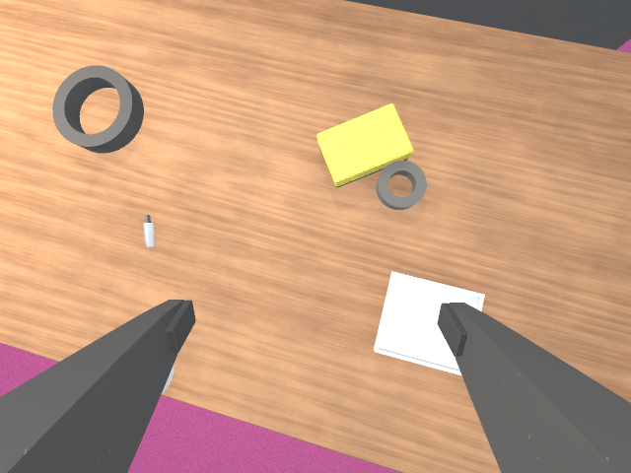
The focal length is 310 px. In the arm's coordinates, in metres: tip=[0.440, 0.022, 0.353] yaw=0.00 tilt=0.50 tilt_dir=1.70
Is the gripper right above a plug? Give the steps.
Plug: at (149, 232)
Spot straight below the gripper: (332, 275)
Offset right in the image ≈ -0.233 m
Offset up in the image ≈ 0.052 m
Image right, in the arm's axes = (cos(yaw), sin(yaw)) = (cos(0.00), sin(0.00)) = (1.000, 0.000)
Image up, in the arm's axes = (-sin(yaw), cos(yaw)) = (0.000, 1.000)
Move = offset right × image right + offset up × image up = -0.233 × (1.000, 0.000) + 0.052 × (0.000, 1.000) = (-0.233, 0.052) m
Goal = tip + move = (0.440, 0.022) + (-0.233, 0.052) = (0.207, 0.074) m
Length of the move = √((-0.233)² + 0.052²) = 0.239 m
Lined up (within 0.02 m)? 0.239 ≥ 0.02, so no
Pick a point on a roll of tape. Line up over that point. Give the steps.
Roll of tape: at (411, 175)
Spot straight below the gripper: (332, 275)
Offset right in the image ≈ 0.093 m
Offset up in the image ≈ 0.120 m
Image right, in the arm's axes = (cos(yaw), sin(yaw)) = (cos(0.00), sin(0.00)) = (1.000, 0.000)
Image up, in the arm's axes = (-sin(yaw), cos(yaw)) = (0.000, 1.000)
Move = offset right × image right + offset up × image up = 0.093 × (1.000, 0.000) + 0.120 × (0.000, 1.000) = (0.093, 0.120) m
Goal = tip + move = (0.440, 0.022) + (0.093, 0.120) = (0.533, 0.142) m
Length of the move = √(0.093² + 0.120²) = 0.152 m
Lined up before the move (within 0.02 m)? 0.152 ≥ 0.02, so no
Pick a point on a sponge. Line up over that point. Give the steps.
Sponge: at (364, 145)
Spot straight below the gripper: (332, 275)
Offset right in the image ≈ 0.036 m
Offset up in the image ≈ 0.152 m
Image right, in the arm's axes = (cos(yaw), sin(yaw)) = (cos(0.00), sin(0.00)) = (1.000, 0.000)
Image up, in the arm's axes = (-sin(yaw), cos(yaw)) = (0.000, 1.000)
Move = offset right × image right + offset up × image up = 0.036 × (1.000, 0.000) + 0.152 × (0.000, 1.000) = (0.036, 0.152) m
Goal = tip + move = (0.440, 0.022) + (0.036, 0.152) = (0.476, 0.174) m
Length of the move = √(0.036² + 0.152²) = 0.156 m
Lined up before the move (within 0.02 m)? 0.156 ≥ 0.02, so no
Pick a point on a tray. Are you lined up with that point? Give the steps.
Tray: at (418, 320)
Spot straight below the gripper: (332, 275)
Offset right in the image ≈ 0.102 m
Offset up in the image ≈ -0.052 m
Image right, in the arm's axes = (cos(yaw), sin(yaw)) = (cos(0.00), sin(0.00)) = (1.000, 0.000)
Image up, in the arm's axes = (-sin(yaw), cos(yaw)) = (0.000, 1.000)
Move = offset right × image right + offset up × image up = 0.102 × (1.000, 0.000) + (-0.052) × (0.000, 1.000) = (0.102, -0.052) m
Goal = tip + move = (0.440, 0.022) + (0.102, -0.052) = (0.542, -0.030) m
Length of the move = √(0.102² + (-0.052)²) = 0.114 m
Lined up (within 0.02 m)? 0.114 ≥ 0.02, so no
